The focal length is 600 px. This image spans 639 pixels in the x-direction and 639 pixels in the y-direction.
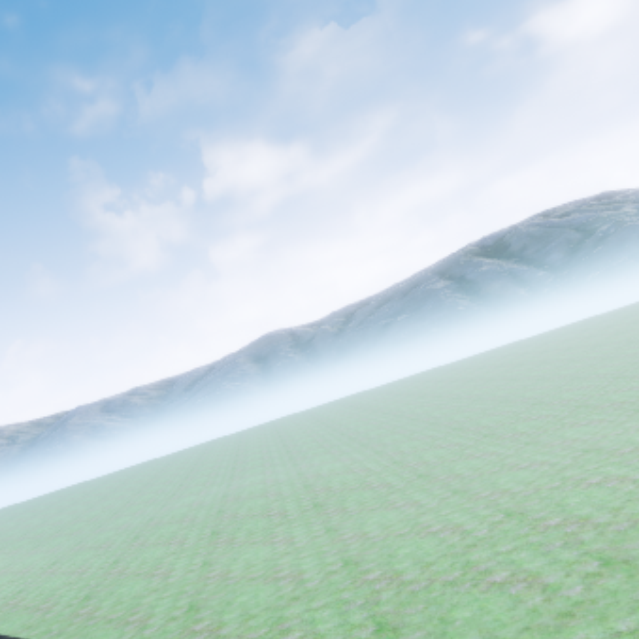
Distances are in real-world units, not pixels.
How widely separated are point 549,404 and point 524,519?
11.0 metres

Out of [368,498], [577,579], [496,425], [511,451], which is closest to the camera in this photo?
[577,579]

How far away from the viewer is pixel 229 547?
12.0m

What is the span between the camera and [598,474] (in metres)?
10.3

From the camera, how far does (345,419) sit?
32.6m

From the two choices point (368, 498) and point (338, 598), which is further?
point (368, 498)

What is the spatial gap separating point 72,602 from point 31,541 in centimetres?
1324

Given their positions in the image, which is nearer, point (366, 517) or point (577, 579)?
point (577, 579)

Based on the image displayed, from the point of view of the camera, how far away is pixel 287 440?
102 ft

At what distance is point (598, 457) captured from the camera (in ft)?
37.5

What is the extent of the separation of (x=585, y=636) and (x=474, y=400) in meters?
19.9

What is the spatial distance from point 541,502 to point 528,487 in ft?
3.61

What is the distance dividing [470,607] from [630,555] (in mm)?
1837

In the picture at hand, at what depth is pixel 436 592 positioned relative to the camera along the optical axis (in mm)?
7065

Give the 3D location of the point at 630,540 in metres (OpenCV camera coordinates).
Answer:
(3.53, 2.60, 7.26)

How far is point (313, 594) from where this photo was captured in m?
7.99

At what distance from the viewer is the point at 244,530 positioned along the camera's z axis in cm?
1323

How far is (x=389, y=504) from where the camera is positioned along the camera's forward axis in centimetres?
1235

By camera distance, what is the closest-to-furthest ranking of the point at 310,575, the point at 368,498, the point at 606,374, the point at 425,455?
the point at 310,575, the point at 368,498, the point at 425,455, the point at 606,374

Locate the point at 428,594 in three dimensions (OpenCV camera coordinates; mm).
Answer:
(1310, 3317, 7061)

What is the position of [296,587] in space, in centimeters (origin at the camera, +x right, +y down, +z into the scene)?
(-31, 399, 848)

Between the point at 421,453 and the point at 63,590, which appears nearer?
the point at 63,590

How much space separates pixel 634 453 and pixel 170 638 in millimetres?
8317
